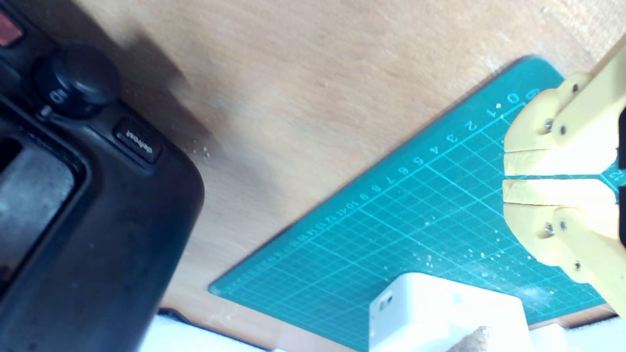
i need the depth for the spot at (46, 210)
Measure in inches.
6 inches, roughly.
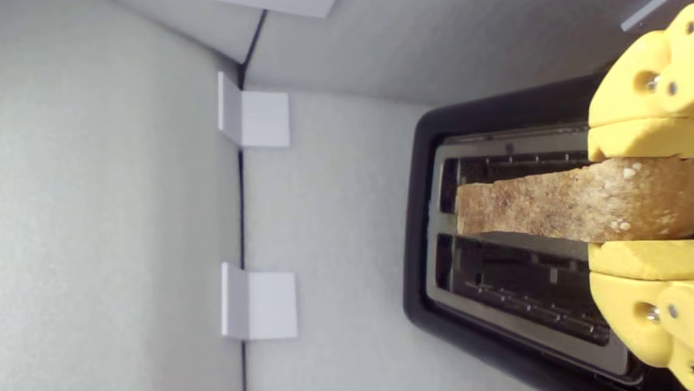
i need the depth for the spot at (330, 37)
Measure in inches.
23 inches, roughly.
